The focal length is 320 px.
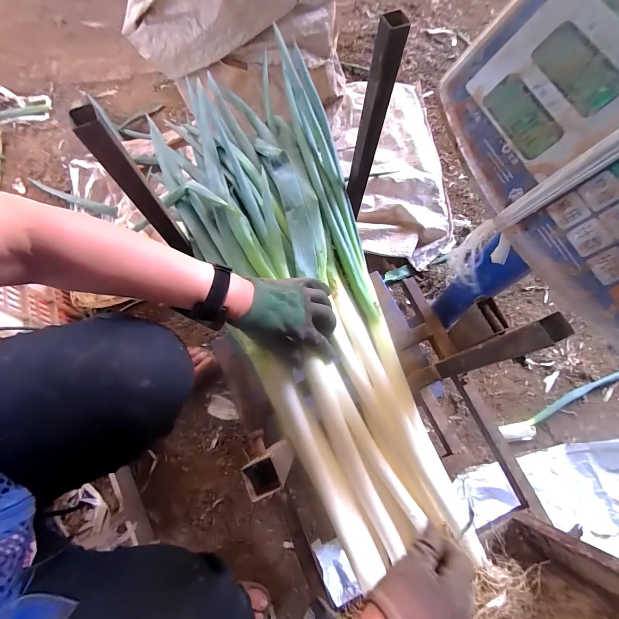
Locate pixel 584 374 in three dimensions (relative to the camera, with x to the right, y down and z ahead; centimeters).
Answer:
(64.1, 15.2, 75.3)

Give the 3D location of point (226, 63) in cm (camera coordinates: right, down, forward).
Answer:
(-18.1, -53.9, 70.8)

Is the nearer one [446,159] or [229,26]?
[229,26]

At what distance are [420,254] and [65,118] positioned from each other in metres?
1.17

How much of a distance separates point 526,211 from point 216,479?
709mm

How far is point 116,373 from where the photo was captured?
288 millimetres

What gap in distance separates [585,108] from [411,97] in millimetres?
970

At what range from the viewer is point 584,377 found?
2.461 feet

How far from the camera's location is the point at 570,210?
0.21 m

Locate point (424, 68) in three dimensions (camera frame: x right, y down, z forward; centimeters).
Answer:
(37.4, -78.2, 104.9)

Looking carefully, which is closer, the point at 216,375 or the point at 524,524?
the point at 524,524

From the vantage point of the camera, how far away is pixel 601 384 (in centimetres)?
74.0

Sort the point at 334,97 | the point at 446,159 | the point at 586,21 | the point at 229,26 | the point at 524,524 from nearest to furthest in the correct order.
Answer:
1. the point at 586,21
2. the point at 524,524
3. the point at 229,26
4. the point at 334,97
5. the point at 446,159

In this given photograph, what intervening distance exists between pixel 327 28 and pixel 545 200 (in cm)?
75.1

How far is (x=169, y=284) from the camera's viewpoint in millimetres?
342

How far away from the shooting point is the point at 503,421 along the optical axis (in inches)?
28.27

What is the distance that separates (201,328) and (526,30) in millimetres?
713

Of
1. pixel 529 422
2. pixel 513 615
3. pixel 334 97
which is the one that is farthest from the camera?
pixel 334 97

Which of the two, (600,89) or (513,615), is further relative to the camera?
(513,615)

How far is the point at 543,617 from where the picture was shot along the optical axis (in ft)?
1.12

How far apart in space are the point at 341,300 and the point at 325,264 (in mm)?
62

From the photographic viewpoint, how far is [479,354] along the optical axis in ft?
1.27

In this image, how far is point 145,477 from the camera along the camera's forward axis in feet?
2.19
